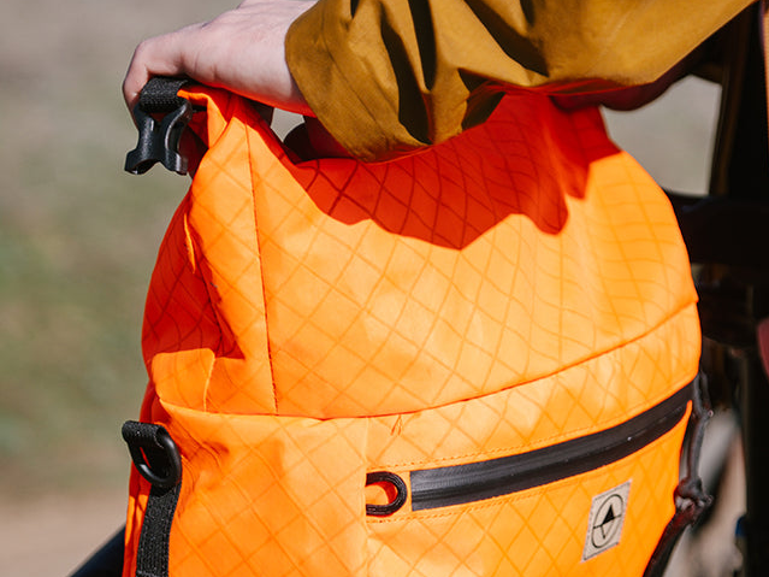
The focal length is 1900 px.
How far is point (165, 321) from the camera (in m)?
1.04
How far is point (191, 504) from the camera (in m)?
1.02
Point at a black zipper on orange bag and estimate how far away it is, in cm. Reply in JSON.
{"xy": [534, 461], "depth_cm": 105.5}
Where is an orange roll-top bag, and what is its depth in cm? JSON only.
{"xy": [402, 427], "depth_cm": 100.3}
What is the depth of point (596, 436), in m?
1.09
